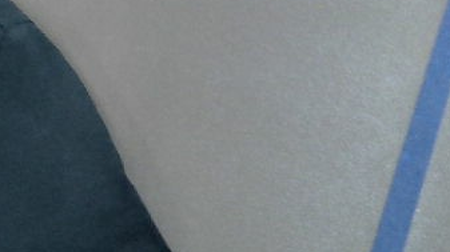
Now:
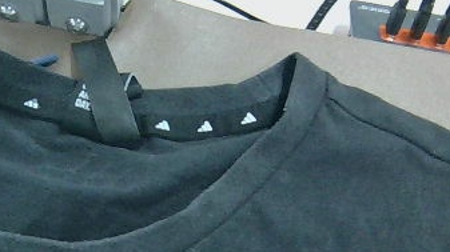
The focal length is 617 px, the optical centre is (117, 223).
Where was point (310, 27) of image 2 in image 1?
out of view
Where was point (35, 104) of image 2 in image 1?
out of view
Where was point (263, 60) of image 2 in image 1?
out of view
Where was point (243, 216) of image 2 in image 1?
out of view
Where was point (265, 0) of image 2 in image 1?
out of view
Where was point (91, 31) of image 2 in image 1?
out of view
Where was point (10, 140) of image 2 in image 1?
out of view
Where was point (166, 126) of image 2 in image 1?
out of view
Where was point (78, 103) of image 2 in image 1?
out of view
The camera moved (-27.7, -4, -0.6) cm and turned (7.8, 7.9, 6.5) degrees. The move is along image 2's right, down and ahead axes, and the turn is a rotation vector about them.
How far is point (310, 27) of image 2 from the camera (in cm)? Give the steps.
Same point in image 1: out of view, so can't triangulate
Depth by eye ≈ 32.8 cm
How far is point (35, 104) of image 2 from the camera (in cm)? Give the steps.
Same point in image 1: out of view, so can't triangulate
Depth by eye ≈ 27.3 cm
